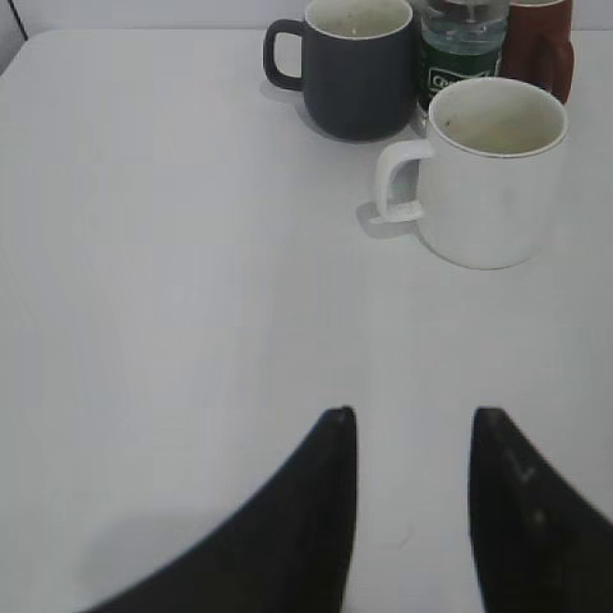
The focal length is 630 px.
Q: After a horizontal flip of this frame, like a selfie preview, where would the white cup appear: right or left?
A: Left
Q: A gripper sweeps horizontally across the image from the right edge to the left edge. Which does it pass first, the white cup or the handle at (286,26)?
A: The white cup
Q: If the handle slid a bit rightward in the camera's view, would the room between it and the gripper become smaller or larger?
A: Smaller
